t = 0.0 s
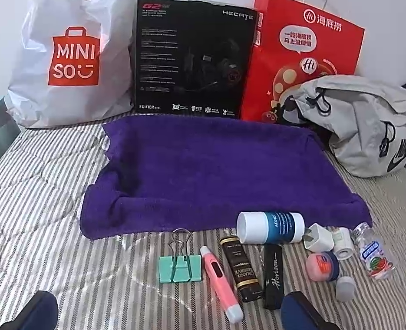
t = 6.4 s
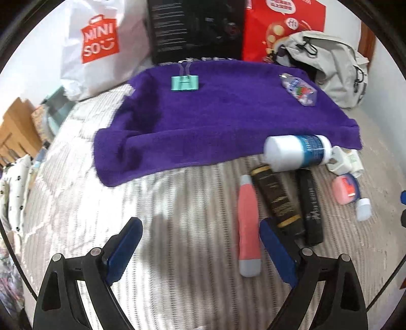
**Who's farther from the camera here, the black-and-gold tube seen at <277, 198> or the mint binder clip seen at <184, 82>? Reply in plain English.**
My answer is the mint binder clip.

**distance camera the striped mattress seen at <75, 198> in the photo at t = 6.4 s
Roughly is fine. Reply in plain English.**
Its depth is about 141 mm.

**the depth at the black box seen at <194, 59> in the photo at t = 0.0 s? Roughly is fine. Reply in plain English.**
466 mm, roughly.

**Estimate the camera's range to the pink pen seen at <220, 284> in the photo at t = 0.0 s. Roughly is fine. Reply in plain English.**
It's 233 mm away.

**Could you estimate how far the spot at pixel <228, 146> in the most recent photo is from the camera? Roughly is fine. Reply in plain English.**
142 mm.

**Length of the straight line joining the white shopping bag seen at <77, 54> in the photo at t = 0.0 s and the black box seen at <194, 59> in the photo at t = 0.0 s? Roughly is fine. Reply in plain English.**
It's about 205 mm.

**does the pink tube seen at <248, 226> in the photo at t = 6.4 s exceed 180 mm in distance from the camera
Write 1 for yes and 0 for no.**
0

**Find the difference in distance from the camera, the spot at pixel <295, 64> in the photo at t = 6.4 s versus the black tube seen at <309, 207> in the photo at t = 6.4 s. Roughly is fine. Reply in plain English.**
Just about 148 mm.

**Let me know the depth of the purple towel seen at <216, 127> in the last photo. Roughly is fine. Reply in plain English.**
132 mm.

